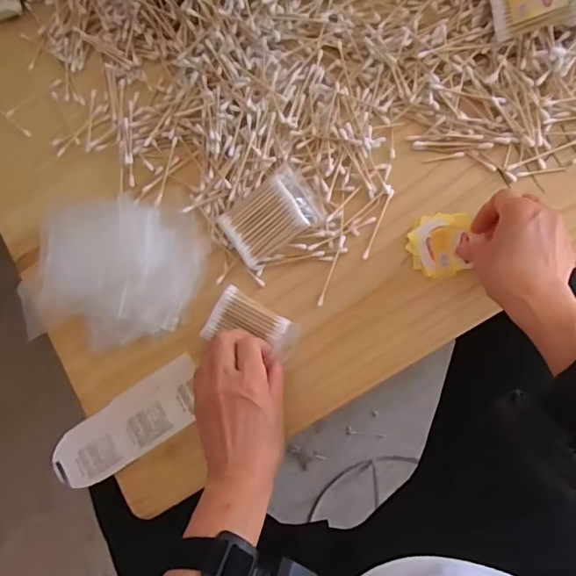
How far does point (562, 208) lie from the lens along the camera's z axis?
0.455m

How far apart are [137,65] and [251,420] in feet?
1.261

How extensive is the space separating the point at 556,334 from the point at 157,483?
37.2cm

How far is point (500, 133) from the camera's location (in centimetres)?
45.9

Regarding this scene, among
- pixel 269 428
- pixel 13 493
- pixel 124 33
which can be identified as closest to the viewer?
pixel 269 428

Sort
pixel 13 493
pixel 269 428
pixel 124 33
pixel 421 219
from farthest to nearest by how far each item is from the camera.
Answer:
pixel 13 493 > pixel 124 33 > pixel 421 219 > pixel 269 428

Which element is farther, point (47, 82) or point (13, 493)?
point (13, 493)

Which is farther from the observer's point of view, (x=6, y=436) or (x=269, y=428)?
(x=6, y=436)

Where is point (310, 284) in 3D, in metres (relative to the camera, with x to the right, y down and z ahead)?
(0.021, -0.003, 0.476)

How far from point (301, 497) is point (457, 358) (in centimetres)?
52.9

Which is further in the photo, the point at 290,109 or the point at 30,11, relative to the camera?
the point at 30,11

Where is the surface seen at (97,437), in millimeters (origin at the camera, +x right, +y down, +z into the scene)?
(-187, 146, 487)

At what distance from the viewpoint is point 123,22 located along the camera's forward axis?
0.515m

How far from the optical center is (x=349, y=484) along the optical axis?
903mm

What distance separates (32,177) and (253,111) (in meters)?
0.255

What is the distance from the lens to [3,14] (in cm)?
54.0

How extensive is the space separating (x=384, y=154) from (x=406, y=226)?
0.241 ft

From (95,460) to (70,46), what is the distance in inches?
17.08

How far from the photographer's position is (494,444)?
1.412 feet

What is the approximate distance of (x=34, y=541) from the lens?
1032 millimetres

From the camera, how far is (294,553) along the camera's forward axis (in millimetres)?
430

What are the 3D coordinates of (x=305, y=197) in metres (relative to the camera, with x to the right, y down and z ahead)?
(0.016, -0.086, 0.471)

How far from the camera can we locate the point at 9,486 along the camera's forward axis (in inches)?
40.50
